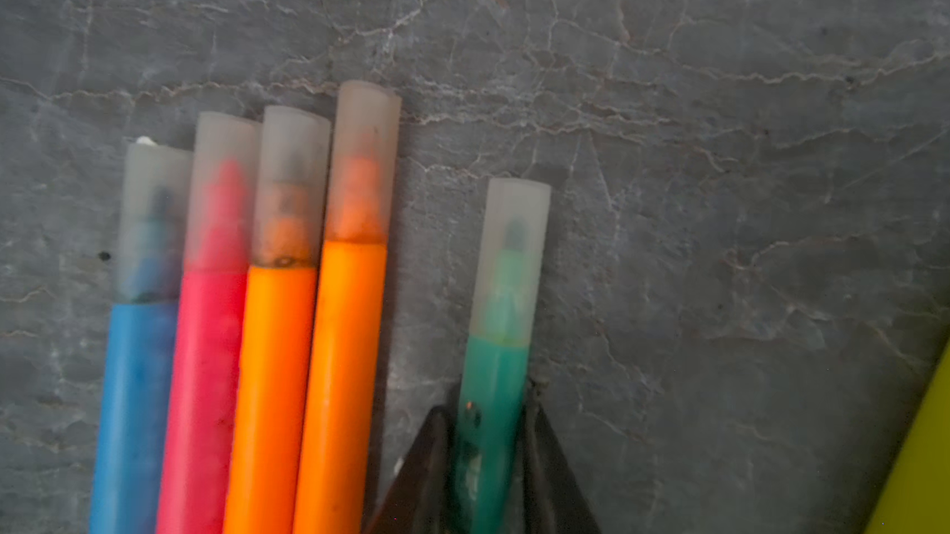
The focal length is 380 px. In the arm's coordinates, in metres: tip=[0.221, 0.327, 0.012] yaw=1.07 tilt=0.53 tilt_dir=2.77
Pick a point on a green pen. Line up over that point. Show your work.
Green pen: pixel (498, 372)
Where the gripper would land: (477, 429)
Offset right in the picture ≈ 0.006 m
Offset up in the picture ≈ 0.017 m
Picture right, in the arm's axes = (cos(yaw), sin(yaw)) = (cos(1.07), sin(1.07)) = (0.480, 0.877)
Picture up, in the arm's axes = (-sin(yaw), cos(yaw)) = (-0.877, 0.480)
Move = offset right · picture right + offset up · picture up = 0.006 · (0.480, 0.877) + 0.017 · (-0.877, 0.480) = (-0.012, 0.013) m
Target = tip + move = (0.221, 0.327) + (-0.012, 0.013) = (0.209, 0.340) m
Length of the move = √((-0.012)² + 0.013²) = 0.018 m
Lined up already (within 0.02 m)? 0.018 < 0.02, so yes
